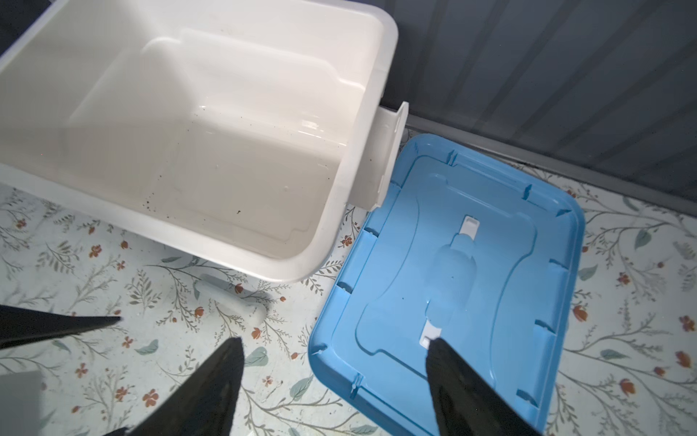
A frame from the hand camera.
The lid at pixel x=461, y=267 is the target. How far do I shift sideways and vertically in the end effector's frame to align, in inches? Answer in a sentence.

To center the lid at pixel x=461, y=267 on the tool axis, the gripper moves 6.3 inches right and 4.2 inches down.

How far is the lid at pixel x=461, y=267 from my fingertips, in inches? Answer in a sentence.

The lid at pixel x=461, y=267 lies roughly 10.4 inches from the fingertips.

